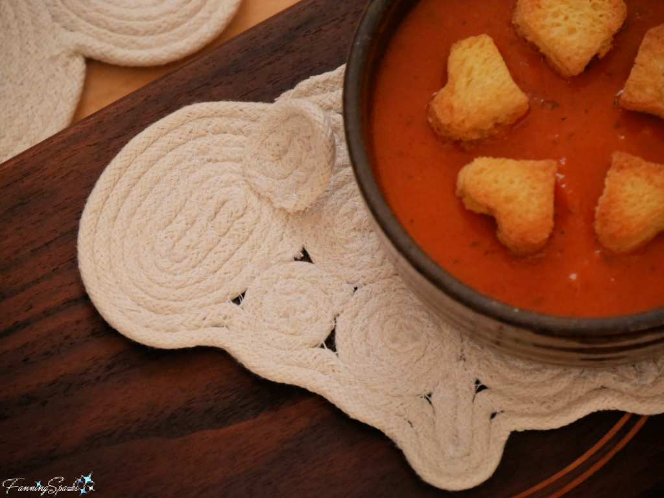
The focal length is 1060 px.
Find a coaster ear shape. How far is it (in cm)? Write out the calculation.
Location: (291, 155)
Endpoints: (281, 208), (300, 100)
Size in the image = √((300 - 281)² + (208 - 100)²) = 110 px
Physical size ≈ 3.9 cm
Distance from the camera = focal length × physical size / size in the image = 1060 × 3.9 / 110 = 37.6 cm
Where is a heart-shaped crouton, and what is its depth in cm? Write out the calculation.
Location: (476, 92)
Endpoints: (463, 139), (491, 38)
Size in the image = √((491 - 463)² + (139 - 38)²) = 105 px
Physical size ≈ 3.3 cm
Distance from the camera = focal length × physical size / size in the image = 1060 × 3.3 / 105 = 33.3 cm
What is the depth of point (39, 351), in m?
0.382
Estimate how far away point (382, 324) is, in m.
0.373
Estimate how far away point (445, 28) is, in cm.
35.9
